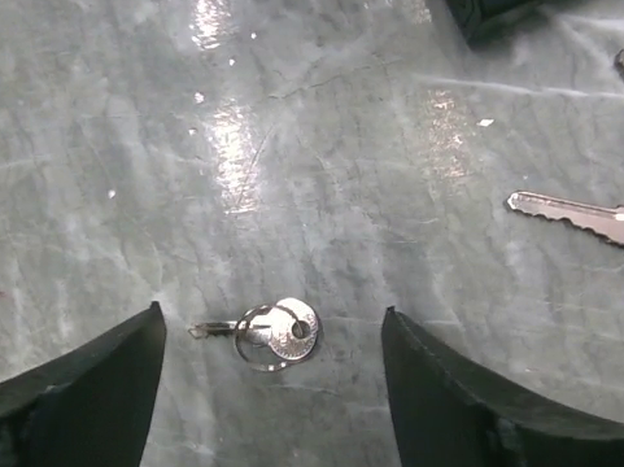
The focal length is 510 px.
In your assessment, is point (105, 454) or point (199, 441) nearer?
point (105, 454)

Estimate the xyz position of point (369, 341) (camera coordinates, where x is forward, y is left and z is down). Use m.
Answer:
(0.162, -0.018, 0.035)

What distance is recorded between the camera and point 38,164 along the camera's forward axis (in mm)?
176

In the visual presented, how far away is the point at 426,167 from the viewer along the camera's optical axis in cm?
15.8

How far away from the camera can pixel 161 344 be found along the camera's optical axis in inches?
5.76

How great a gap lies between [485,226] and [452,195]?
1.4 centimetres

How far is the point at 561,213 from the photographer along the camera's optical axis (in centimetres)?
15.3

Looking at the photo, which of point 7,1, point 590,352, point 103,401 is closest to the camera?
point 103,401

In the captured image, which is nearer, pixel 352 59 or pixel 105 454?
pixel 105 454

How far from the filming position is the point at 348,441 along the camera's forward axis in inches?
6.47

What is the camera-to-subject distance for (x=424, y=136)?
0.158 metres

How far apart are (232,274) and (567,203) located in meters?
0.104

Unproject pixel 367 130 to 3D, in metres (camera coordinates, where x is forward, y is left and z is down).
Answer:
(0.160, -0.017, -0.032)

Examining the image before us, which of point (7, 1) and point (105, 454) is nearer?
point (105, 454)

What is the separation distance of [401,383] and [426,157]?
70 millimetres

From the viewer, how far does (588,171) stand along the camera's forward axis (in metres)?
0.152

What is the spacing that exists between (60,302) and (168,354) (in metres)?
0.044

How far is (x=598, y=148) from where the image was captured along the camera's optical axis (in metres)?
0.152

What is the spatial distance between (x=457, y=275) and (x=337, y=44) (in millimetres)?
80

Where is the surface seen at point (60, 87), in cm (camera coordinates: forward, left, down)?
(17.4, 8.7, -5.0)

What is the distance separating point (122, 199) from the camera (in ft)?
0.566

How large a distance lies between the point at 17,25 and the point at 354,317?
0.154 metres

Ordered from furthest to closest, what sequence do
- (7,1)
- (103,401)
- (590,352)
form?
(7,1), (590,352), (103,401)
